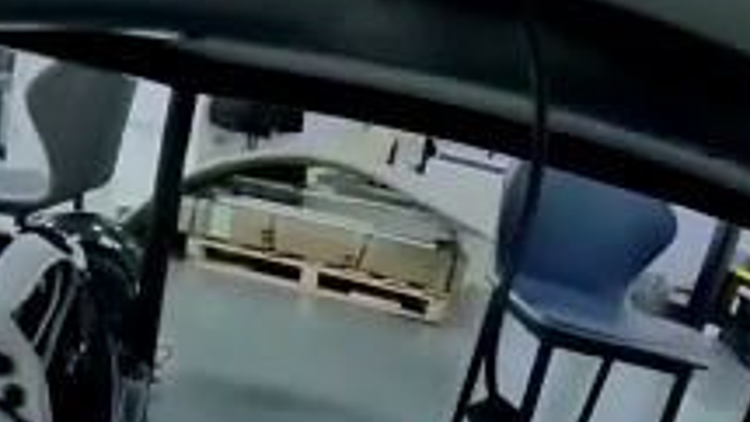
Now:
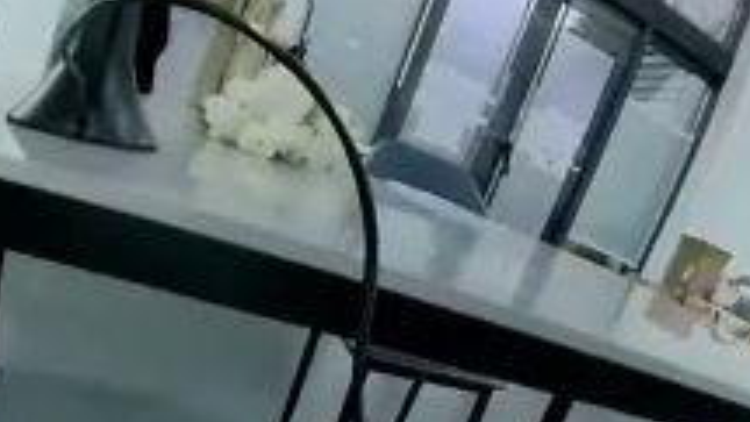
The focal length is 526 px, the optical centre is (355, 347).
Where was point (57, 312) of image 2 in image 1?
[223, 326]
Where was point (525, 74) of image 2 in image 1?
hidden
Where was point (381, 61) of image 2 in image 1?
hidden
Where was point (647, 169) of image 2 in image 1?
out of view
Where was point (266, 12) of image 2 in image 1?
hidden
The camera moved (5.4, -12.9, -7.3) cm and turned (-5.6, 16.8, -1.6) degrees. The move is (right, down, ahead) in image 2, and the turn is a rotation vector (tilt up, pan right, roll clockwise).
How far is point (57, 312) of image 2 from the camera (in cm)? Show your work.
Same point in image 1: (223, 326)
Lens distortion: too large to triangulate
Estimated depth ≈ 154.3 cm
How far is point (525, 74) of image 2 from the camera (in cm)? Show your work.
Same point in image 1: hidden, so can't triangulate
Estimated depth ≈ 346.5 cm
